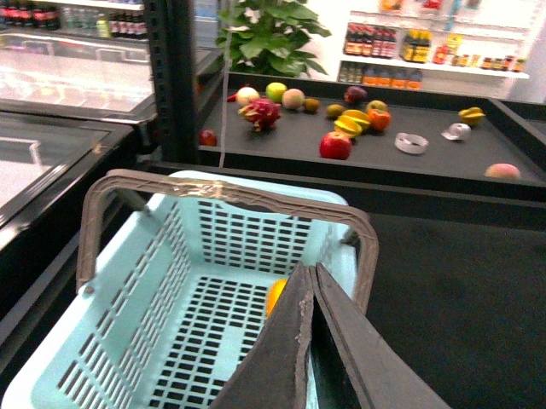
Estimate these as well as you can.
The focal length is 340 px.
(1) Would you say the spot at (x=14, y=262) lies more than 30 centimetres from where the camera is? Reply YES or NO.
Solution: YES
(2) Would you say the spot at (x=127, y=278) lies more than 21 centimetres from where the camera is? Reply YES or NO.
Solution: YES
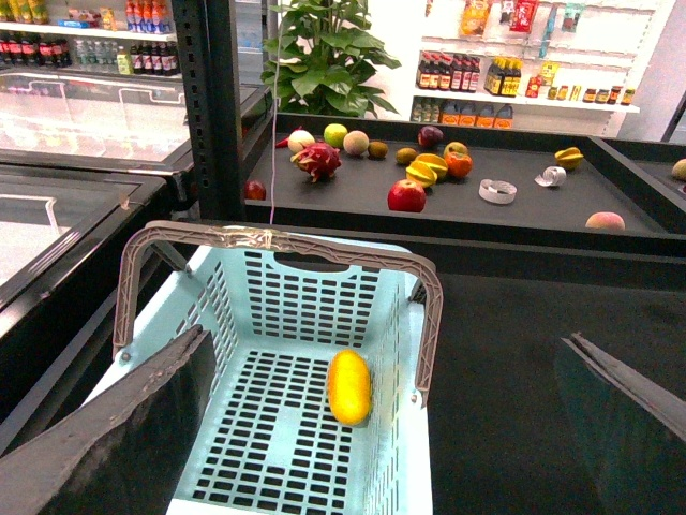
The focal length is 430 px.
(3) Would you say the basket at (x=322, y=283) lies more than 30 centimetres from where the camera is? Reply YES or NO.
Solution: YES
(4) Would you say the spot at (x=434, y=133) lies more than 82 centimetres from where the camera is? Reply YES or NO.
Solution: YES
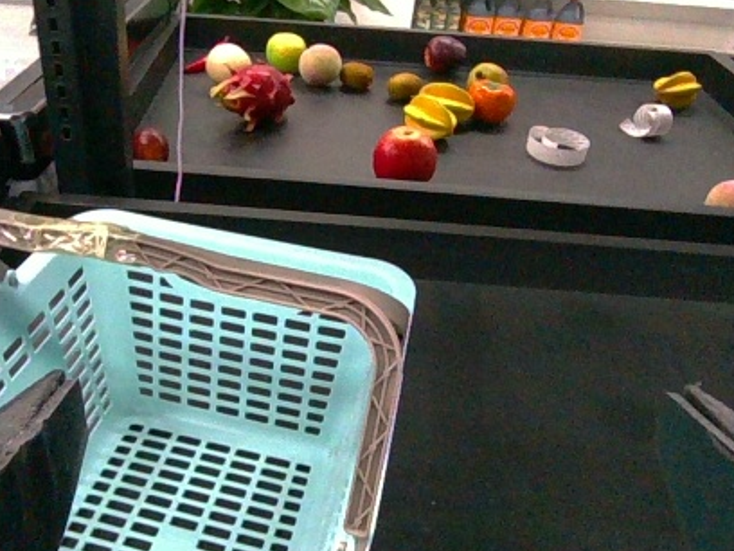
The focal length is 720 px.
(5) Would you say the spot at (x=533, y=467) lies more than 100 centimetres from where the camera is? Reply YES or NO.
Solution: NO
(6) Would you say the spot at (x=713, y=548) lies more than 14 centimetres from where the camera is? Reply YES or NO.
Solution: NO
